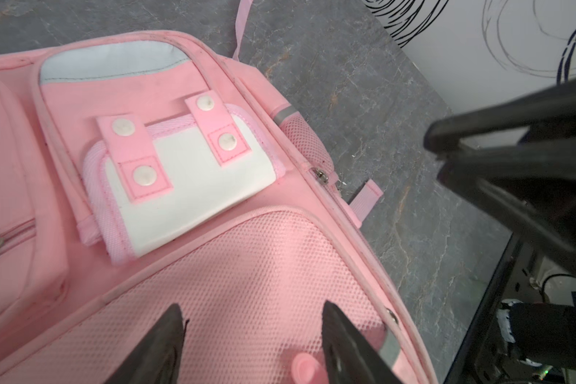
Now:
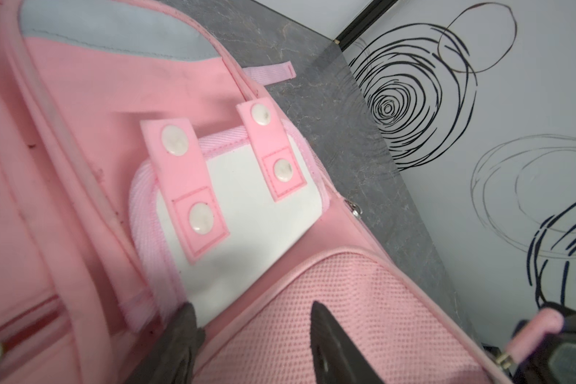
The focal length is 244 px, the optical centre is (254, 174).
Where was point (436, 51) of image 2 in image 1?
out of view
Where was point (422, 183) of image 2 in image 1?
[427, 48]
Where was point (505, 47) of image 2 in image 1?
out of view
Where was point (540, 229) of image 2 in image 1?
[568, 45]
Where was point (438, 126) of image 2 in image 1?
out of view
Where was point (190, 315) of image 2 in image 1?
on the gripper
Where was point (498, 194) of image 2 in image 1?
[515, 24]
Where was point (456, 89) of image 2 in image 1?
out of view
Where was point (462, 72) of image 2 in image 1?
out of view
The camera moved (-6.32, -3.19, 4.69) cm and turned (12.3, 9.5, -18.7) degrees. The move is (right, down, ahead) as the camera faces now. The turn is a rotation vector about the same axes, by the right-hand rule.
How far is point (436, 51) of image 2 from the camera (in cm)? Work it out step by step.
In image 1: out of view, so can't triangulate
Estimated depth ~ 53.0 cm
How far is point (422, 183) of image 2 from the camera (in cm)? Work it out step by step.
In image 1: (427, 48)
Lens distortion: small, but non-square pixels can throw off triangulation
Estimated depth ~ 56.3 cm
